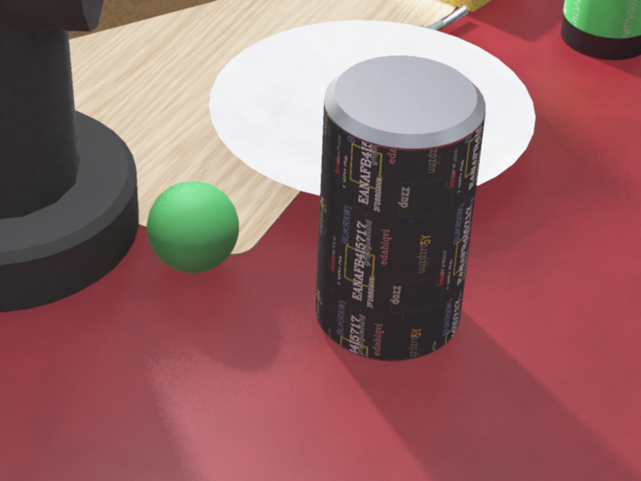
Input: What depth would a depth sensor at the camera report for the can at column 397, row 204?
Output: Somewhere near 59.4 centimetres.
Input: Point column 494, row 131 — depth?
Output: Roughly 77.2 centimetres.
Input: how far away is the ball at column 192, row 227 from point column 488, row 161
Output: Straight line: 16.8 centimetres.
